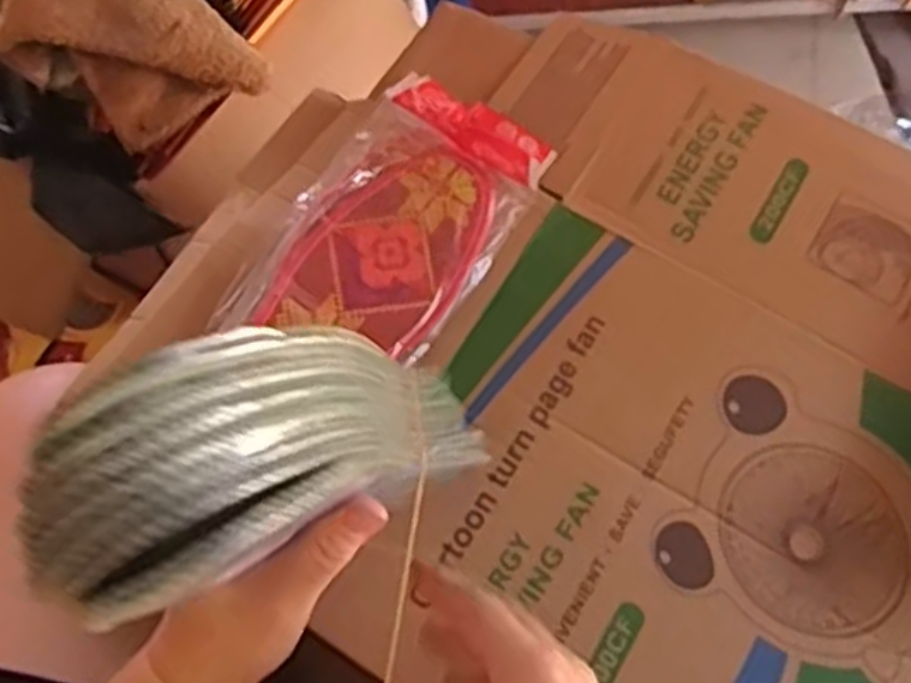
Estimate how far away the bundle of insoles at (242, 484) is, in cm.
33.2
